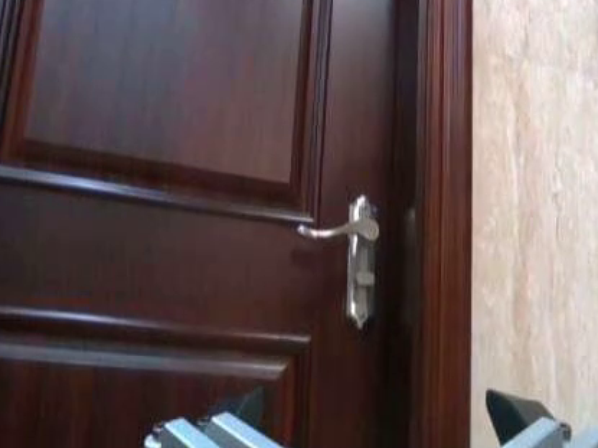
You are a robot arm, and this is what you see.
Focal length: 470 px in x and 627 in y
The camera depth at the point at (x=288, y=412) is 65.0 cm.
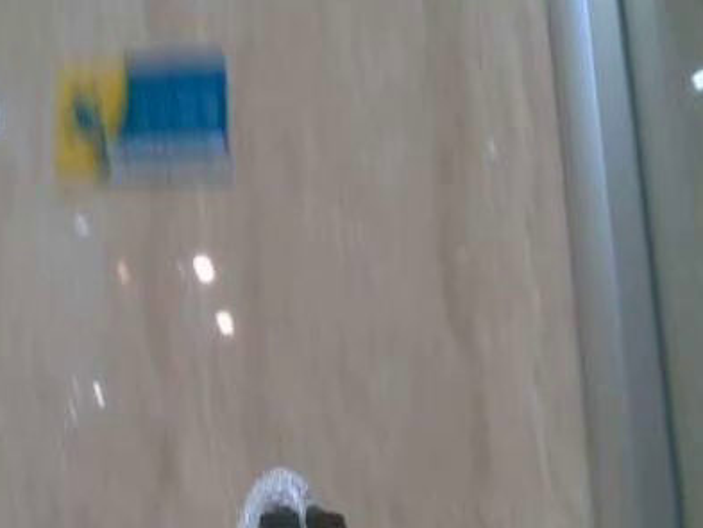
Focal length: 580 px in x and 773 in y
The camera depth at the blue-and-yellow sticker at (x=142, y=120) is 37.9 cm.
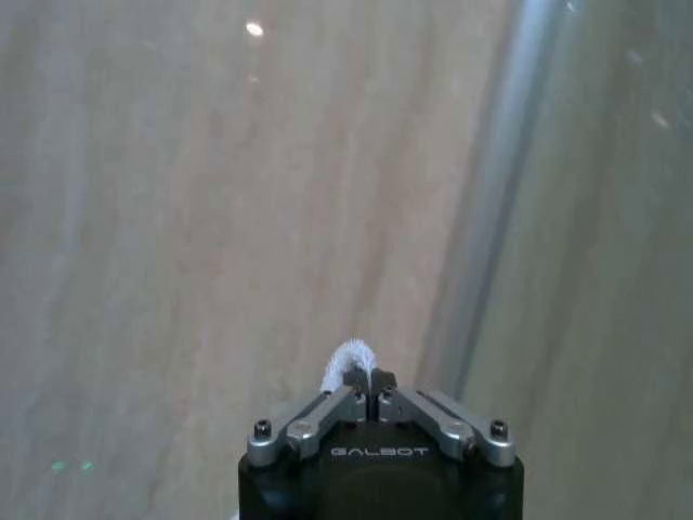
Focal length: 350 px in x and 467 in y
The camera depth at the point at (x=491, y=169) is 32.6 cm.
